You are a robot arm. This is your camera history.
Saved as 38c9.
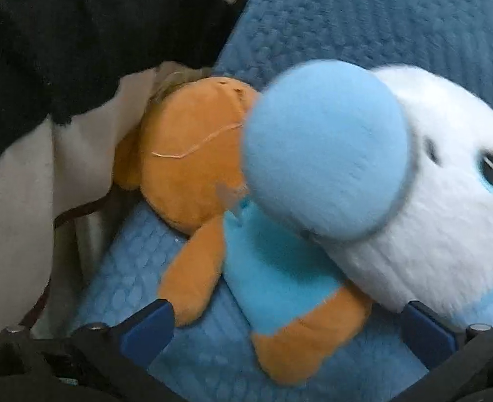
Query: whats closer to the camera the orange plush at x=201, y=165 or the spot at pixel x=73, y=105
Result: the spot at pixel x=73, y=105
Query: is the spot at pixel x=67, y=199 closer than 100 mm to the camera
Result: no
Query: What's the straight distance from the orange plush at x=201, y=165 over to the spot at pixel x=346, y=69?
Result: about 112 mm
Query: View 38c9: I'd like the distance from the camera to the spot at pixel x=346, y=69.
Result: about 143 mm
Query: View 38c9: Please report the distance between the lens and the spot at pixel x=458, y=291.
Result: about 157 mm
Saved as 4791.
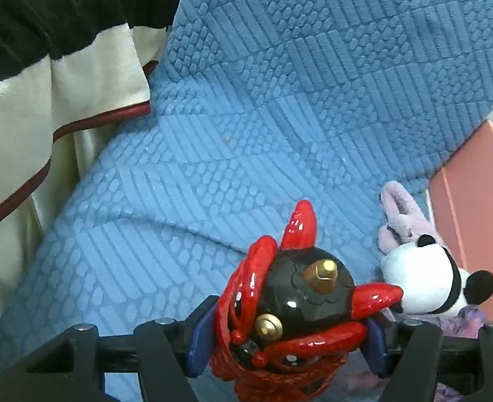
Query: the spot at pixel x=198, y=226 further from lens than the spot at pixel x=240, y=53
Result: no
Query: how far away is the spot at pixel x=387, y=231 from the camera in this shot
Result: about 357 mm
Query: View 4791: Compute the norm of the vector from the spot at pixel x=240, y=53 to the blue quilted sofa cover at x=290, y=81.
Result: about 65 mm
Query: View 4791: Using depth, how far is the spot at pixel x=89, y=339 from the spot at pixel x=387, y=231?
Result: about 327 mm
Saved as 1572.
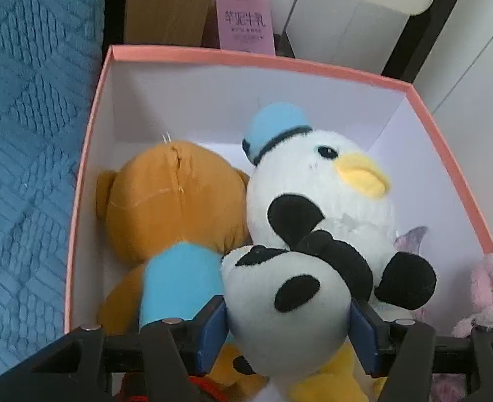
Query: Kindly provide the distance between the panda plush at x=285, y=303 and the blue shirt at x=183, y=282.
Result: about 108 mm
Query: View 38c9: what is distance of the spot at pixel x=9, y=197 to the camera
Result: about 116 mm
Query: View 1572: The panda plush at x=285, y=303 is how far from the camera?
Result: about 120 mm
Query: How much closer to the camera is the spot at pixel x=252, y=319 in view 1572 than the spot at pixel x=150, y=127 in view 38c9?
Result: 107 mm
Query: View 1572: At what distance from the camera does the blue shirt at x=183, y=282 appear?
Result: about 214 mm
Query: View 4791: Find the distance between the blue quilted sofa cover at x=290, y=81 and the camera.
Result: about 406 mm
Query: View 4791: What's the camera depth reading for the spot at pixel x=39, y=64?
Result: about 201 mm
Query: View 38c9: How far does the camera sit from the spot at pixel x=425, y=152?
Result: about 147 mm
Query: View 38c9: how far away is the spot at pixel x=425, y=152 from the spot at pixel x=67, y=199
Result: about 184 mm
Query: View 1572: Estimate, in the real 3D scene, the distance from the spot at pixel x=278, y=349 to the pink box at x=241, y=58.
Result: about 258 mm
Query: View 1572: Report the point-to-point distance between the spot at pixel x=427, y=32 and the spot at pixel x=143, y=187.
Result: about 340 mm
